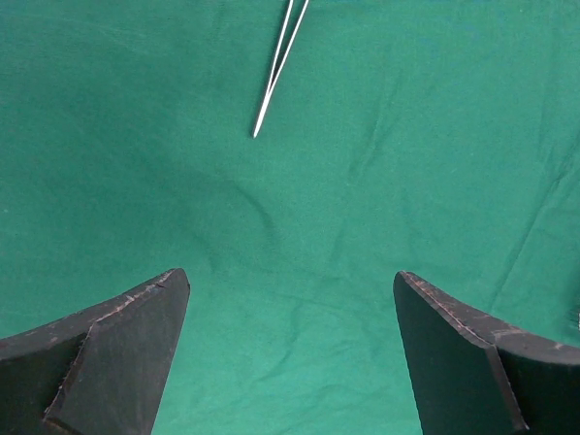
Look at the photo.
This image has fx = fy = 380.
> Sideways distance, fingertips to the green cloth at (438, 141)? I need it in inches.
right 4.3 in
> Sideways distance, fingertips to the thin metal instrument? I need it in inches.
left 0.6 in
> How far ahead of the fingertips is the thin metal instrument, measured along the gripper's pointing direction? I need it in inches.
6.3 in
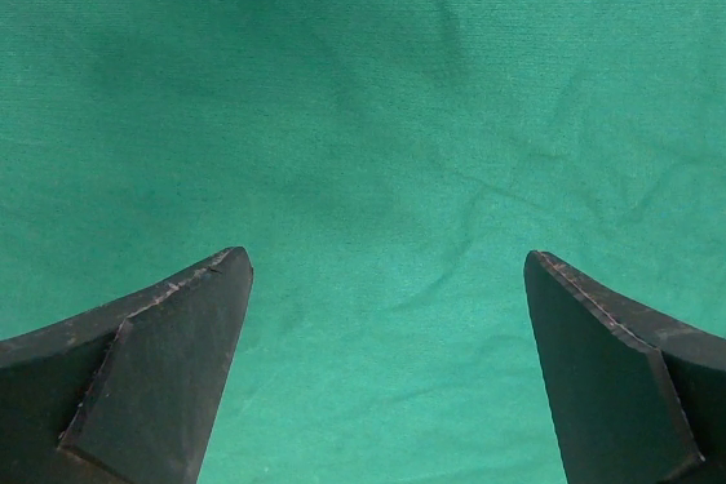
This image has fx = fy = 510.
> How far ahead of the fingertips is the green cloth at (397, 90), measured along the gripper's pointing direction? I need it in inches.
3.4 in
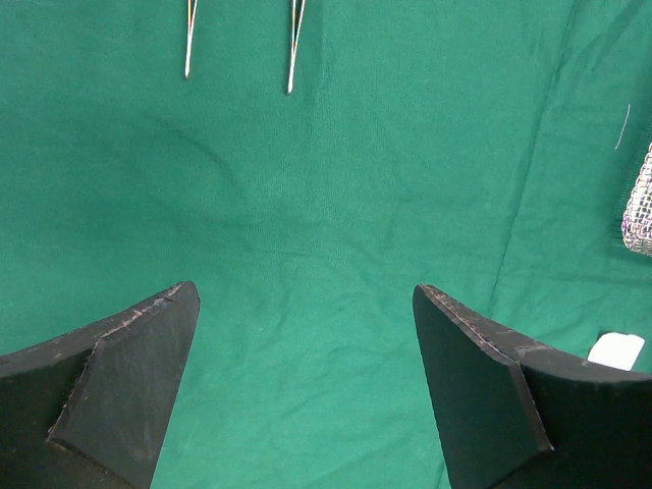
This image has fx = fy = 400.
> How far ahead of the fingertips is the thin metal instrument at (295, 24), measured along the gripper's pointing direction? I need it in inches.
7.6 in
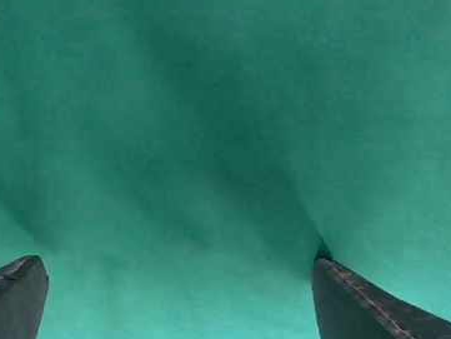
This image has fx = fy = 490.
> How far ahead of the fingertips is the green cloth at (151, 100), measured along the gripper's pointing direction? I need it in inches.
0.8 in
